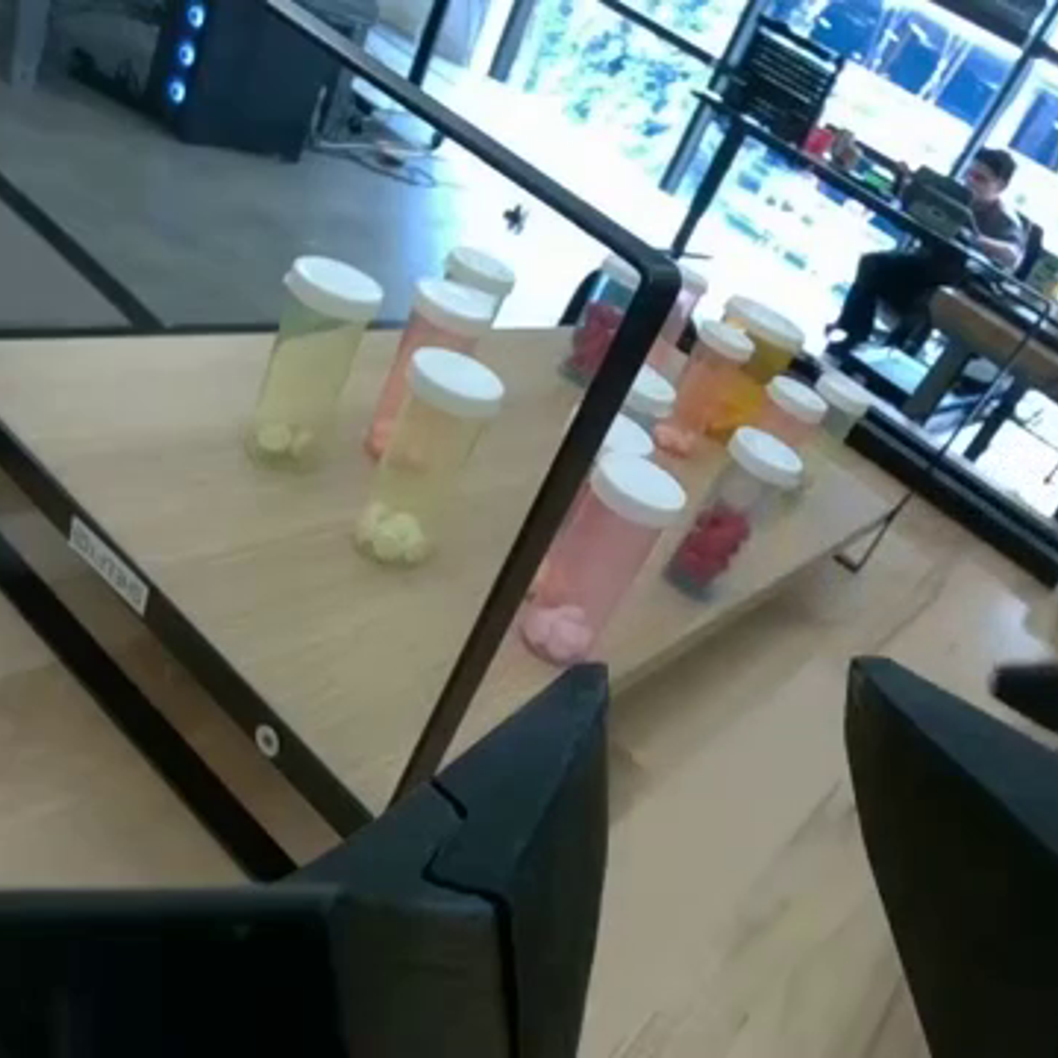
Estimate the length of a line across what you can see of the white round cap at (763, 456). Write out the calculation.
Real size: about 2.9 cm
Opposite edges: (733, 441), (802, 476)
Apparent size = sqrt((802 - 733)^2 + (476 - 441)^2) = 77 px
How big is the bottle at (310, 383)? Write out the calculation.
Real size: about 6.8 cm
Opposite edges: (290, 469), (339, 263)
Apparent size = sqrt((339 - 290)^2 + (469 - 263)^2) = 212 px
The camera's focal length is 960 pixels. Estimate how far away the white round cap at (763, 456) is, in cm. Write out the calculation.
Distance from the camera = focal length * real size / apparent size = 960 * 2.9 / 77 = 36.2 cm
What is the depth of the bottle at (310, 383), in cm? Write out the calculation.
Distance from the camera = focal length * real size / apparent size = 960 * 6.8 / 212 = 30.8 cm
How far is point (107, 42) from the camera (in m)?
3.02
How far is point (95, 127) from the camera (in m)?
2.80
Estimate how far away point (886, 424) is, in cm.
76.3
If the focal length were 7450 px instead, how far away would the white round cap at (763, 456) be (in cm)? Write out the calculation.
Distance from the camera = focal length * real size / apparent size = 7450 * 2.9 / 77 = 280.6 cm
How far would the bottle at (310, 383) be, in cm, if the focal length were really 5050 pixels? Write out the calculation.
Distance from the camera = focal length * real size / apparent size = 5050 * 6.8 / 212 = 162.0 cm
